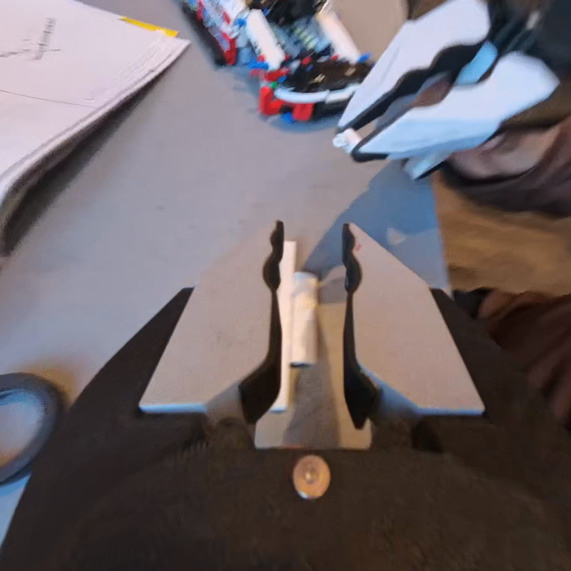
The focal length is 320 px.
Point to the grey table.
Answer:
[149, 204]

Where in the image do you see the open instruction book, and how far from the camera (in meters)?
(31, 98), 0.226 meters

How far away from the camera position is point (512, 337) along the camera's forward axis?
11.22 inches

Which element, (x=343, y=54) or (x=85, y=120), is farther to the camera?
(x=343, y=54)

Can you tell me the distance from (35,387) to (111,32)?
30.4cm

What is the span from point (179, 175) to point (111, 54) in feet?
0.470

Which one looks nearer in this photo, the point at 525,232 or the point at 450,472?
the point at 450,472

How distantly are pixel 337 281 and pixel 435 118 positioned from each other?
118mm

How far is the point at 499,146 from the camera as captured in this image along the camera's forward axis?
0.581 feet

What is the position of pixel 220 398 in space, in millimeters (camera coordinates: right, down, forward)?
(-13, 22, 69)

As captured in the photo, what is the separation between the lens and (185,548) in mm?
48

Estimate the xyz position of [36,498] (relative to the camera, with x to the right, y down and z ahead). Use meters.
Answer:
(-0.039, 0.033, 0.058)

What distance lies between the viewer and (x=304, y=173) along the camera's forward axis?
250 millimetres

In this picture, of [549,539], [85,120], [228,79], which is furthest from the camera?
[228,79]

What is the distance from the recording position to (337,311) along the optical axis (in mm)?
206

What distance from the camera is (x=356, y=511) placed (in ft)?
0.160

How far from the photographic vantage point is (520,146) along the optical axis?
0.579 ft

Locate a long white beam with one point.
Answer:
(285, 323)

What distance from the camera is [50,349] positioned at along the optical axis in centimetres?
17.3

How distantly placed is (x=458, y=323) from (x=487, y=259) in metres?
1.290
